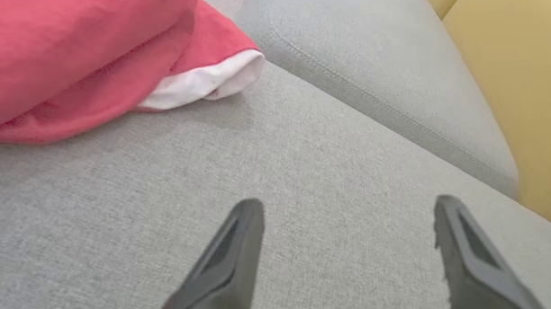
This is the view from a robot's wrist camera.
Which of the spot at 307,207 or the spot at 77,201 is the shorter distance from the camera? Answer in a sentence.
It's the spot at 77,201.
Which sits further from the lens, the spot at 471,107 or the spot at 497,84? Tell me briefly.
Looks like the spot at 497,84.
ok so the spot at 64,52 and the spot at 546,12, which one is further away from the camera in this shot
Tell me briefly.
The spot at 546,12, I'd say.
Is the spot at 145,266 less than 34 centimeters out from the lens?
yep
How far apart, point to point, are the spot at 497,84 and the spot at 307,207? (Unit: cm) No need to be exact. Tell me briefly.
Around 94 centimeters, point to point.
What is the true 3D distance from the spot at 546,12 to the spot at 64,52? (Unit: cm) No need to be exact. Tell me briefly.
Best guess: 115 centimeters.
